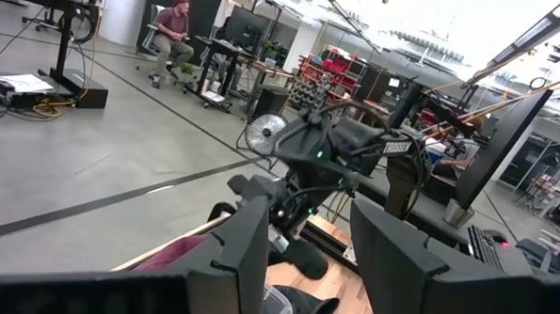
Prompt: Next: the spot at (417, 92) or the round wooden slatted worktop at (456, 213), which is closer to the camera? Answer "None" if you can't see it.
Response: None

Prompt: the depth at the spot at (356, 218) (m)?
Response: 0.10m or so.

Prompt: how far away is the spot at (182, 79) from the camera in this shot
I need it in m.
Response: Looks like 5.15m.

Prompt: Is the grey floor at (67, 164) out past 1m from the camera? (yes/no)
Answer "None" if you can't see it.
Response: yes

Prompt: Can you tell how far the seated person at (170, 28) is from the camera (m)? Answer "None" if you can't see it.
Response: It's about 4.80m away.

